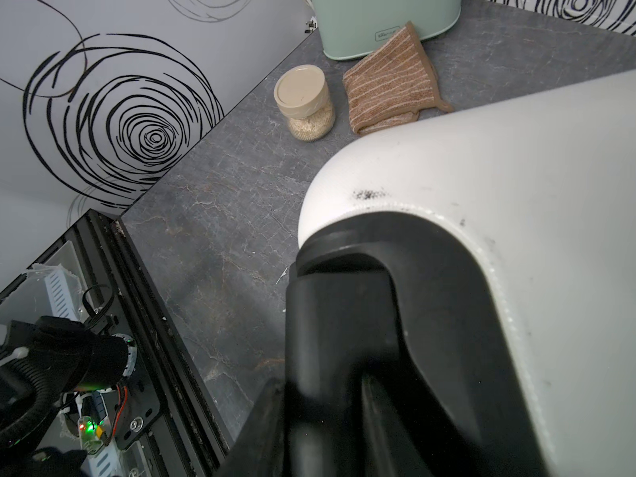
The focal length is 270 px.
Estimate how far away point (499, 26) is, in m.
0.42
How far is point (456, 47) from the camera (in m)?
0.43
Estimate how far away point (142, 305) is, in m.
0.42
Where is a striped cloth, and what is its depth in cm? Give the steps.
Pixel: (391, 83)
Edges: (349, 106), (431, 65)
Size in the image = √((431 - 349)² + (106 - 65)²) = 92 px
Actual size ≈ 13.4 cm
Depth = focal length × actual size / size in the image = 270 × 13.4 / 92 = 39.3 cm
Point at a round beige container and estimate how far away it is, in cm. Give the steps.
Pixel: (301, 92)
Edges: (280, 111), (329, 96)
Size in the image = √((329 - 280)² + (111 - 96)²) = 51 px
Actual size ≈ 7.5 cm
Depth = focal length × actual size / size in the image = 270 × 7.5 / 51 = 39.7 cm
